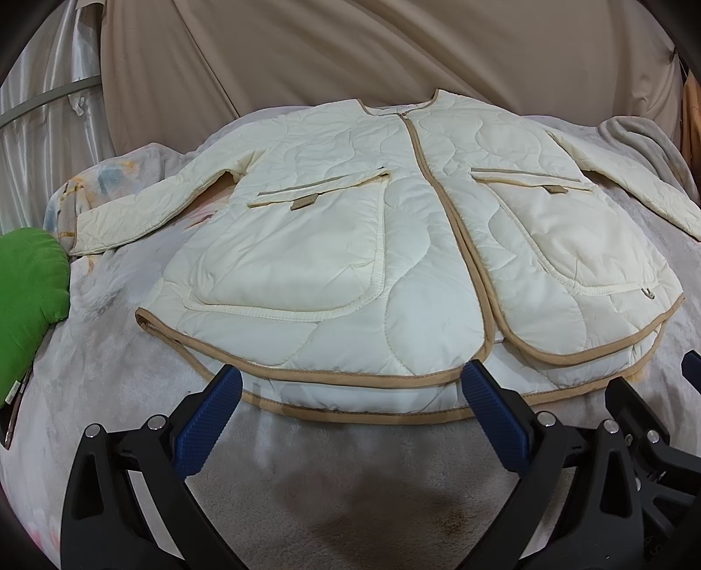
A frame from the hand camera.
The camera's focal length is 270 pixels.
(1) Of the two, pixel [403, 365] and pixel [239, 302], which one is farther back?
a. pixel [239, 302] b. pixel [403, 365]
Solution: a
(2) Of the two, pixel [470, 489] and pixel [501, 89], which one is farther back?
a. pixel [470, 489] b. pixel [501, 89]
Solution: b
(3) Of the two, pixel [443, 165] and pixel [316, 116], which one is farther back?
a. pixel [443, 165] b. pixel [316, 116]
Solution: b
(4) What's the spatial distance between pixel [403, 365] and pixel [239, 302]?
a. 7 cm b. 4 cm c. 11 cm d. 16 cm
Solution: c
